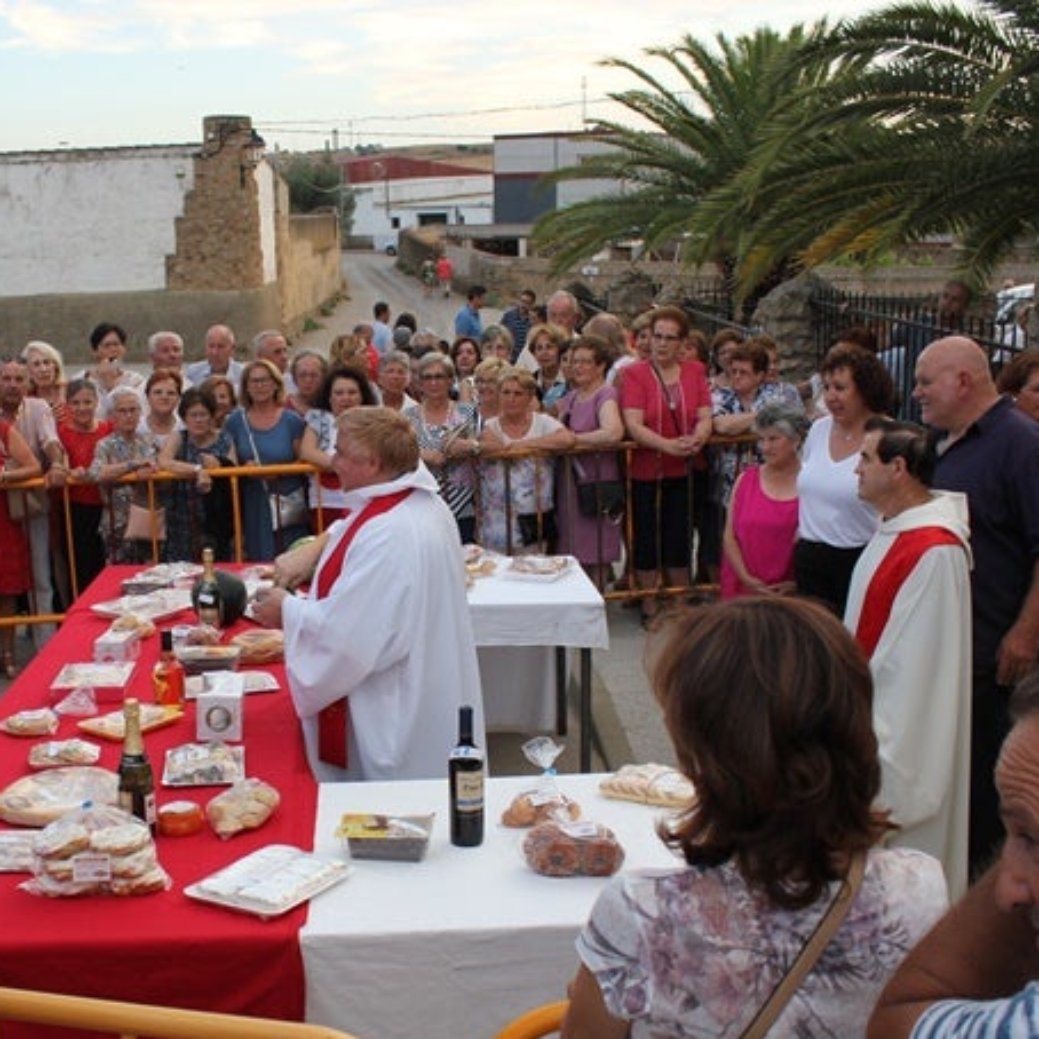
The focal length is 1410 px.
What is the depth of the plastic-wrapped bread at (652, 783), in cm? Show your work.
Edges: (601, 778), (694, 794)
Actual size: about 26.7 cm
Size in pixels = sqrt((694 - 601)^2 + (794 - 778)^2) = 94 px
Distance = focal length * actual size / size in pixels = 1410 * 26.7 / 94 = 400.5 cm
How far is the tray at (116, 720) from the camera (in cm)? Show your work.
Edges: (81, 733), (181, 708)
Actual size: about 35.3 cm
Size in pixels = sqrt((181 - 81)^2 + (733 - 708)^2) = 103 px
Distance = focal length * actual size / size in pixels = 1410 * 35.3 / 103 = 483.2 cm
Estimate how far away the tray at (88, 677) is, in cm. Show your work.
Edges: (54, 677), (131, 676)
Actual size: about 29.4 cm
Size in pixels = sqrt((131 - 54)^2 + (677 - 676)^2) = 77 px
Distance = focal length * actual size / size in pixels = 1410 * 29.4 / 77 = 538.4 cm
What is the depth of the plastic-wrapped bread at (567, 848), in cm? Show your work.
Edges: (522, 849), (624, 849)
Actual size: about 26.0 cm
Size in pixels = 624 - 522 = 102 px
Distance = focal length * actual size / size in pixels = 1410 * 26.0 / 102 = 359.4 cm
